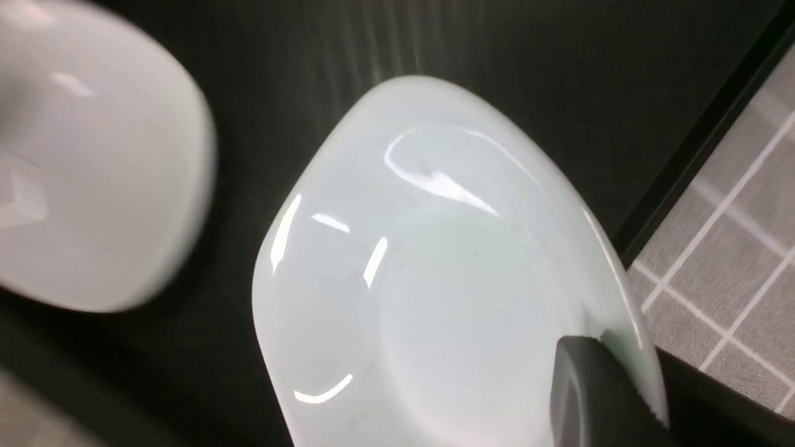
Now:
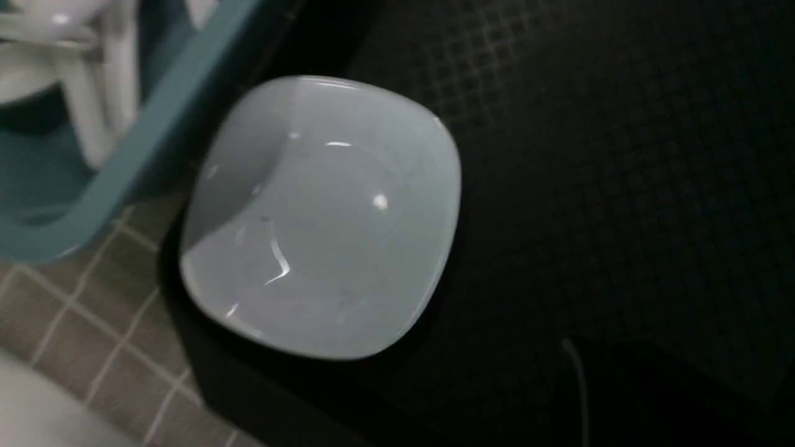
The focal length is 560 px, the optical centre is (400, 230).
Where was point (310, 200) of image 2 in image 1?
[65, 152]
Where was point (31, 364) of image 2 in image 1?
out of view
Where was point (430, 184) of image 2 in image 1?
[183, 155]
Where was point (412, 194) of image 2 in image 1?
[167, 162]
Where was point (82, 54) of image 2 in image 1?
out of view
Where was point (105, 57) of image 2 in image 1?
out of view
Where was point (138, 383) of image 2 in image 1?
out of view
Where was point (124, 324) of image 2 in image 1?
out of view
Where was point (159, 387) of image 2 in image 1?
out of view
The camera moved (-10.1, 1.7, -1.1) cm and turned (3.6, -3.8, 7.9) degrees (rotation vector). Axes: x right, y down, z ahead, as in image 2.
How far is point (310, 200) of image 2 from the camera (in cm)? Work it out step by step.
Same point in image 1: (65, 152)
Lens distortion: small
With the camera's turn undone = (65, 152) rotated by (-3.6, 3.8, -7.9) degrees = (110, 232)
Shift in x = 110 - 310 = -200 px
Pixels from centre = 110 - 400 = -290 px
Depth = (focal length * move right - pixels from centre * move ahead) / shift = (560 * (-10.1) - (-290) * (-1.1)) / (-200) = (-5656 - 319) / (-200) = -5975 / (-200) = 29.9 cm
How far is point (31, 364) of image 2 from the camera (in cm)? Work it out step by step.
Same point in image 1: out of view, so can't triangulate
Depth ~ 30.8 cm
